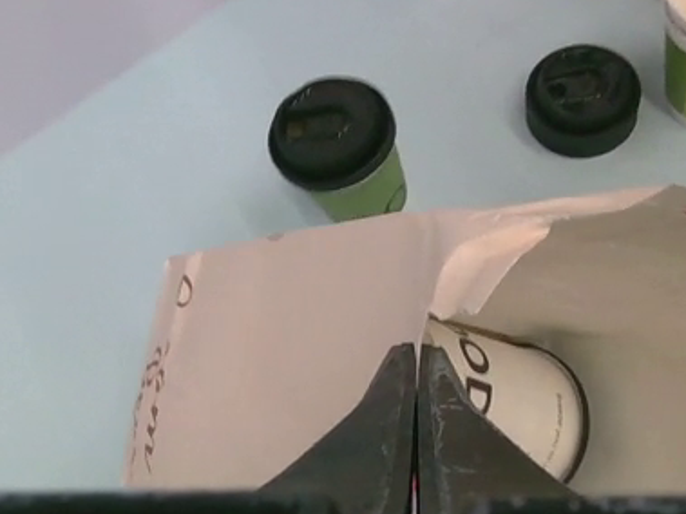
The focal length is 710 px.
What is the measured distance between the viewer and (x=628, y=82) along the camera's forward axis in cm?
51.4

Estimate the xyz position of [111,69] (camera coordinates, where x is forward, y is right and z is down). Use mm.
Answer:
(736, -230, -188)

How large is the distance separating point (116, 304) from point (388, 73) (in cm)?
30.9

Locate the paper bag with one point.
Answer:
(285, 346)

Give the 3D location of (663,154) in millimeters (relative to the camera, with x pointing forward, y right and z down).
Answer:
(520, 249, -80)

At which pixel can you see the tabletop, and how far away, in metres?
[67, 237], 0.664 metres

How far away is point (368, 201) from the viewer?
51.0 centimetres

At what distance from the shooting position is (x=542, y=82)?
20.90 inches

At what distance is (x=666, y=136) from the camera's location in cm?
52.5

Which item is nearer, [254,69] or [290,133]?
[290,133]

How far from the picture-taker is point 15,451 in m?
0.581

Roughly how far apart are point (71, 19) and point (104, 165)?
0.137 m

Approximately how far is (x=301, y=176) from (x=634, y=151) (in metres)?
0.263

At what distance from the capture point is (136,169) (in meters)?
0.675

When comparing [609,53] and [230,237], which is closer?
[609,53]

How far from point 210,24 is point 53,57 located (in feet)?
0.493

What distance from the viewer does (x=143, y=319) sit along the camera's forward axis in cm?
59.9

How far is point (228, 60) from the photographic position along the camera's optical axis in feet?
2.296

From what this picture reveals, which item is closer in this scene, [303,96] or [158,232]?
[303,96]
